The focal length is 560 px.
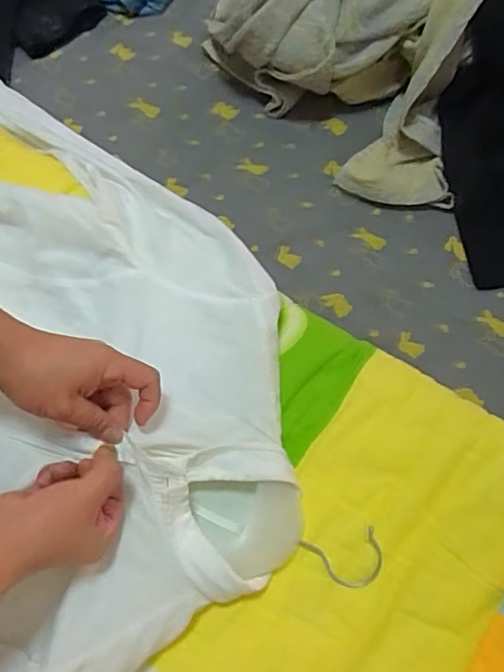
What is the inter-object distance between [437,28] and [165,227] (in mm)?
399

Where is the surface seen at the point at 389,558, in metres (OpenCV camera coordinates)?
(0.126, 0.204, 0.513)

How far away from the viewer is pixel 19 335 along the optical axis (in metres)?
0.427

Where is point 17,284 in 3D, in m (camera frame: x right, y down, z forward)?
(-0.249, -0.053, 0.602)

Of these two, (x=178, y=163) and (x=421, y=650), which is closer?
(x=421, y=650)

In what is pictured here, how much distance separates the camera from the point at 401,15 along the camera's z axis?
2.280ft

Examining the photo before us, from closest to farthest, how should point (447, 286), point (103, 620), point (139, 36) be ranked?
point (103, 620), point (447, 286), point (139, 36)

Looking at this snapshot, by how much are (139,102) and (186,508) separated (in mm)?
606

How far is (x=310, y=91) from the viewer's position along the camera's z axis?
2.541 ft

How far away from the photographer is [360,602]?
0.500 meters

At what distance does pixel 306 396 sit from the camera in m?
0.573

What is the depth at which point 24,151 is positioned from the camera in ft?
2.211

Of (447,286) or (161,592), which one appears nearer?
(161,592)

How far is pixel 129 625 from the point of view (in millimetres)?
449

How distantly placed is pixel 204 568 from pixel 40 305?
316mm

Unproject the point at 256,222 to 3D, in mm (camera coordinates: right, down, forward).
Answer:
(5, -145, 731)

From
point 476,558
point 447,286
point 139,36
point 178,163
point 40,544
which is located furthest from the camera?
point 139,36

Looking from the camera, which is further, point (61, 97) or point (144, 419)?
point (61, 97)

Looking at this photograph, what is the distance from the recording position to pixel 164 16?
34.60 inches

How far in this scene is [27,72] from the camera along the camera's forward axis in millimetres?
854

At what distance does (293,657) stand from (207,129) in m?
0.661

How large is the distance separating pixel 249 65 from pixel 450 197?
331 millimetres

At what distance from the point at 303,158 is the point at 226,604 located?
560 millimetres
